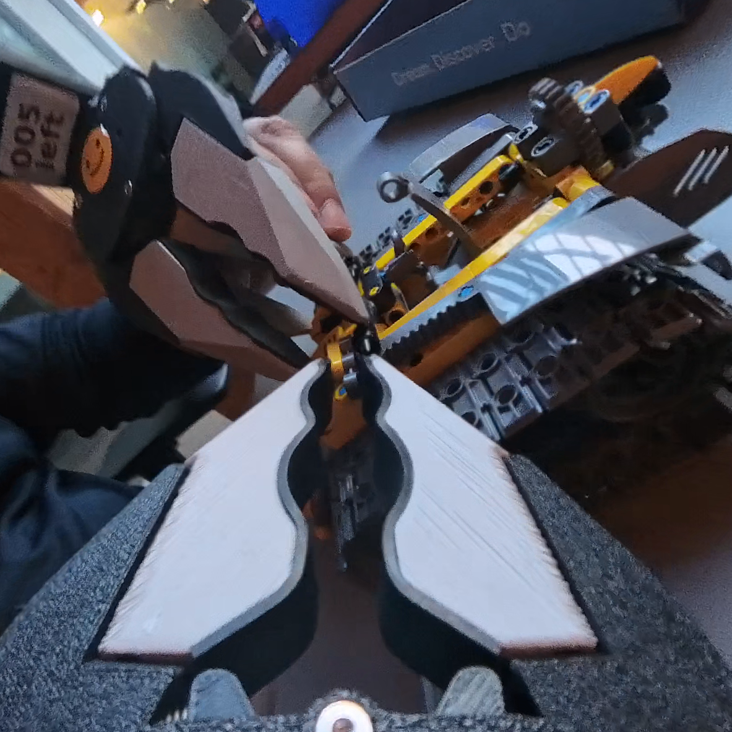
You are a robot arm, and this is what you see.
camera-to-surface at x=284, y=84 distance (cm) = 72
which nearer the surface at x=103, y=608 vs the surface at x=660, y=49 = surface at x=103, y=608
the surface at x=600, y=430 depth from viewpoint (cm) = 13
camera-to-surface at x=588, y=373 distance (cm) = 12
